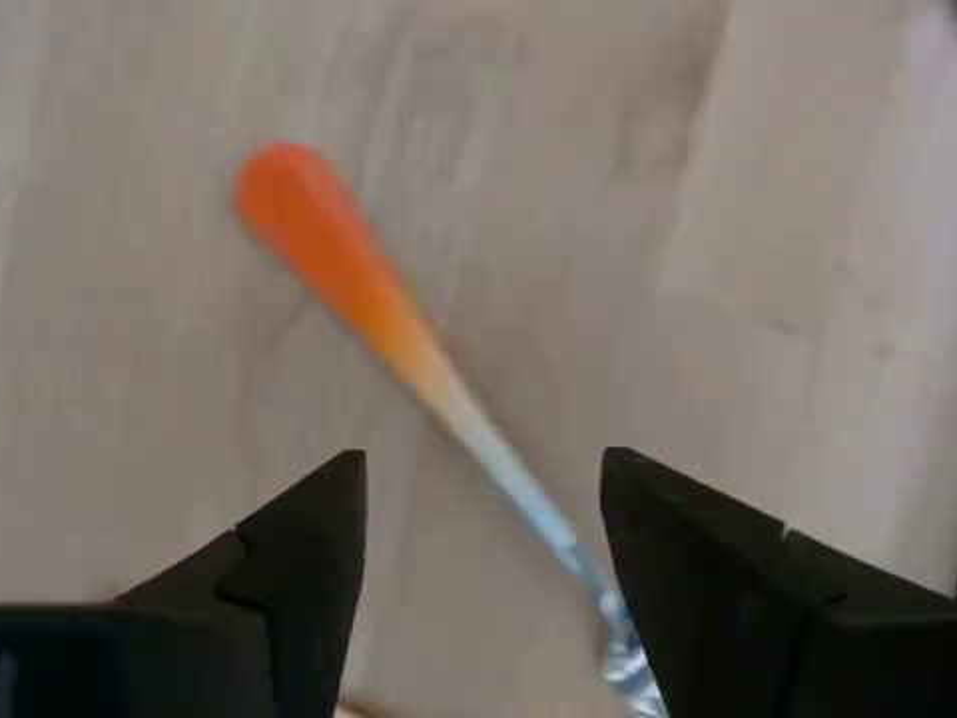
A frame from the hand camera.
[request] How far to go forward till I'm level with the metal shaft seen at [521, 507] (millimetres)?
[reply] 39
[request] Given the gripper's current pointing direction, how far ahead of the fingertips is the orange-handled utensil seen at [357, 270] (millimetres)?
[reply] 46
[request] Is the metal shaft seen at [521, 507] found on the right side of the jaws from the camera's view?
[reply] yes
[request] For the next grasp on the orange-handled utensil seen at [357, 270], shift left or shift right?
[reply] left
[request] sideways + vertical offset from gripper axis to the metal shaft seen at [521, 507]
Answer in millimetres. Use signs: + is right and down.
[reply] 14, 32
